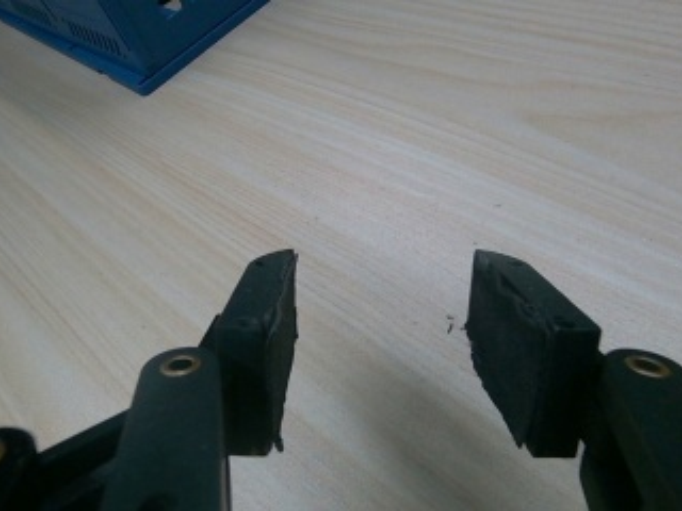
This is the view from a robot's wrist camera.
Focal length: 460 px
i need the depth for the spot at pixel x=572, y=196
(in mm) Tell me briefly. The camera is separated from the spot at pixel x=572, y=196 by 151mm.
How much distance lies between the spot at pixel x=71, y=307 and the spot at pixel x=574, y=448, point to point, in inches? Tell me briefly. Going straight from the spot at pixel x=71, y=307 to the spot at pixel x=574, y=448 covers 6.6in.
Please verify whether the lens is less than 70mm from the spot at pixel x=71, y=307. No
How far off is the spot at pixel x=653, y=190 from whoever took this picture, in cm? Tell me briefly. Measured from the camera, the spot at pixel x=653, y=190 is 14.6cm away.
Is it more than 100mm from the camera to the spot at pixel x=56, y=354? Yes
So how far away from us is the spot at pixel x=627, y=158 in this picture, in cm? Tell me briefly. From where the picture was taken, the spot at pixel x=627, y=158 is about 15.5cm away.
